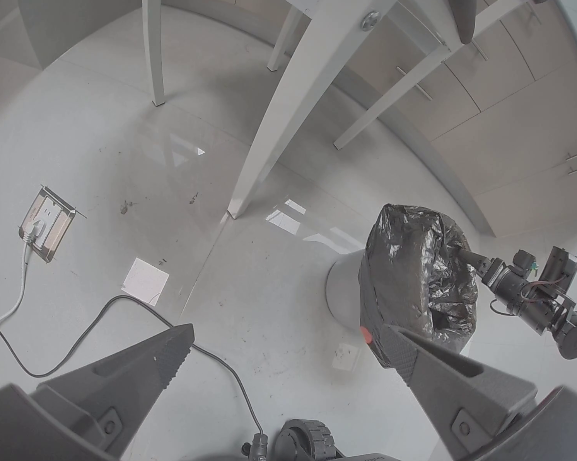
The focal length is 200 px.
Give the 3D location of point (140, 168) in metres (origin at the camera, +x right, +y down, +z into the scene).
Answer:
(-0.297, -0.126, 0.336)

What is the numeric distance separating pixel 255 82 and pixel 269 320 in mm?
624

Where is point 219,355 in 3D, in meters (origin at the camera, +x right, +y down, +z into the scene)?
(-0.129, 0.237, 0.327)

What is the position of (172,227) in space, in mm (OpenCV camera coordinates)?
(-218, -5, 344)

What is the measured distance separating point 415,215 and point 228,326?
363 millimetres

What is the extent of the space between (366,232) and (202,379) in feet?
1.71

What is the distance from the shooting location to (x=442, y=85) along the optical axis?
43.2 cm

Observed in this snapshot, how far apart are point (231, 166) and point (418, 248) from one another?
381mm

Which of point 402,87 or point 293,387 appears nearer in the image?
point 402,87

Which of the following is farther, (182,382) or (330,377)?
(330,377)

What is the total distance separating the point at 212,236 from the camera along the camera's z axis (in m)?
0.37

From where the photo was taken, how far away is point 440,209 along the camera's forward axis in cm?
75.9

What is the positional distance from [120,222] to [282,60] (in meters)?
0.70

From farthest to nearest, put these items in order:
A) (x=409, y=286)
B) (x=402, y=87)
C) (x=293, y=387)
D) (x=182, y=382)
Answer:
(x=293, y=387) → (x=402, y=87) → (x=182, y=382) → (x=409, y=286)

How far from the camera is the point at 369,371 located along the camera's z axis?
451 mm

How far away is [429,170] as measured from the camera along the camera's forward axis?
0.79 metres

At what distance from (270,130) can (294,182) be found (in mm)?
304

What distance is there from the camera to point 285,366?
1.215ft

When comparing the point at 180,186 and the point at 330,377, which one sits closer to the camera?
the point at 180,186

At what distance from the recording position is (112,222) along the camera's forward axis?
0.30 meters

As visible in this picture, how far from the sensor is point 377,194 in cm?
58.7

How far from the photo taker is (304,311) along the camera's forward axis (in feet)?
1.36

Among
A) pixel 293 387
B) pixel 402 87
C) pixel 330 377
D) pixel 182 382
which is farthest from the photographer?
pixel 330 377
